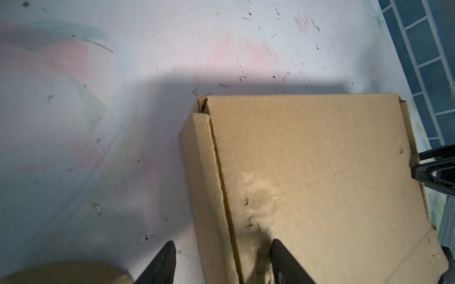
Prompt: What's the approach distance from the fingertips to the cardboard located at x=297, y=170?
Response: 3.2 centimetres.

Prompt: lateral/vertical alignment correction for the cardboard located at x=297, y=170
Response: Right 5.4 centimetres, then up 3.0 centimetres.

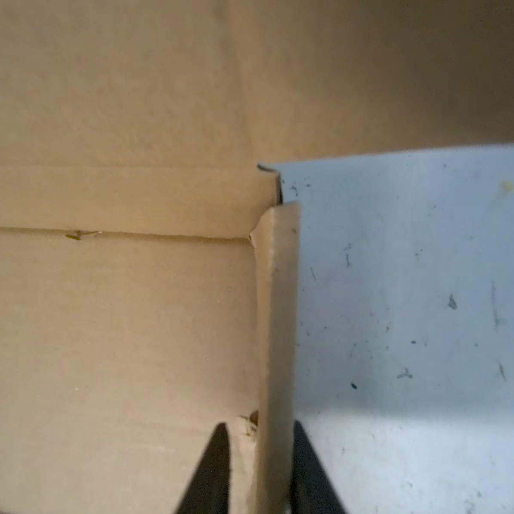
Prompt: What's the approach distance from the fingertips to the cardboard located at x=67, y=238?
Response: 6.8 centimetres.

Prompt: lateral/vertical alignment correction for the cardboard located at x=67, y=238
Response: Left 8.6 centimetres, then up 3.9 centimetres.

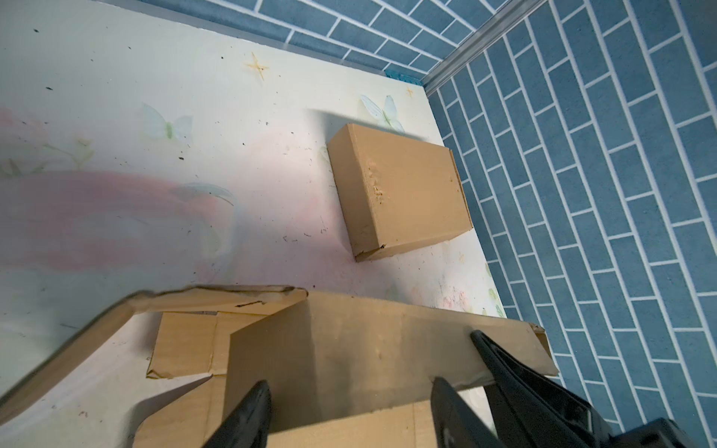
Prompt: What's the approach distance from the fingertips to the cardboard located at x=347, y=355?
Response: 1.1 centimetres.

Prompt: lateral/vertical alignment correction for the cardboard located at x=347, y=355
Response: Right 0.0 centimetres, then up 0.4 centimetres.

